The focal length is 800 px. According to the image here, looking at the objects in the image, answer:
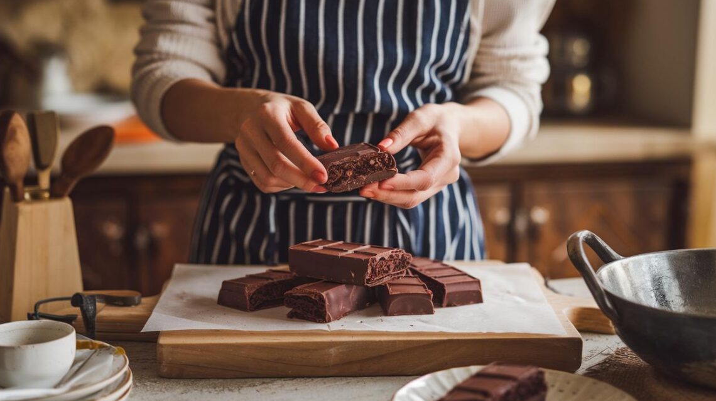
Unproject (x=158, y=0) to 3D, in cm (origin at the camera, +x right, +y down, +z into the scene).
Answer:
(-37, -37, 149)

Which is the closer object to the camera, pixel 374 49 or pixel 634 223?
pixel 374 49

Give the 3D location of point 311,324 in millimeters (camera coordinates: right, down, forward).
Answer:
(-65, 174, 1125)

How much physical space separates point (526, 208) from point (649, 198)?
45 centimetres

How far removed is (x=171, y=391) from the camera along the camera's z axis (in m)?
1.01

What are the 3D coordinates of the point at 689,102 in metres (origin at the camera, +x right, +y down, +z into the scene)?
(1.17, -0.35, 2.84)

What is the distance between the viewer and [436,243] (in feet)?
5.14

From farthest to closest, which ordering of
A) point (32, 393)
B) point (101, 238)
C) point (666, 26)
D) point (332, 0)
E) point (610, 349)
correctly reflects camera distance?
1. point (666, 26)
2. point (101, 238)
3. point (332, 0)
4. point (610, 349)
5. point (32, 393)

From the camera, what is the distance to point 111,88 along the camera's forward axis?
3.11m

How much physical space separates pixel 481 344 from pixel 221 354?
1.14ft

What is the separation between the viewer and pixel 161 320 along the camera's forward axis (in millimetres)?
1127

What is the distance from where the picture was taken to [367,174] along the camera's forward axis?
1204mm

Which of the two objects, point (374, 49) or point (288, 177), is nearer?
point (288, 177)

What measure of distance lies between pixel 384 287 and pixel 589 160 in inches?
67.4

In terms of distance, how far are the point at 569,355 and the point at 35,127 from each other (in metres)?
0.88

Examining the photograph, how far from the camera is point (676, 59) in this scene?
289cm

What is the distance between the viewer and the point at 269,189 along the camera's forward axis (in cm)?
123

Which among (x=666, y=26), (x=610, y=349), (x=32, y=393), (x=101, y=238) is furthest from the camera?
(x=666, y=26)

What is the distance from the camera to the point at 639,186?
9.05 ft

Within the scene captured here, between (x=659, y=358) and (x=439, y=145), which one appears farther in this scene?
(x=439, y=145)

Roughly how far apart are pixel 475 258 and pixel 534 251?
1.18 meters

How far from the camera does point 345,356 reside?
1.06 m

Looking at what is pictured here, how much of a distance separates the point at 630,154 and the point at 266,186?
6.02 ft
